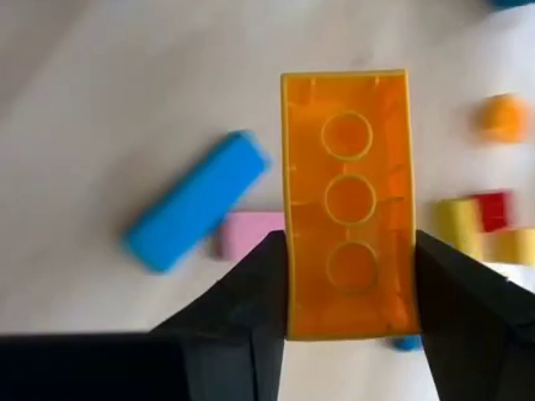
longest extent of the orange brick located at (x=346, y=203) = 6.5 cm
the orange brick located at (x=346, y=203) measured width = 3.2 cm
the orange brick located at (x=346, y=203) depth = 9.7 cm
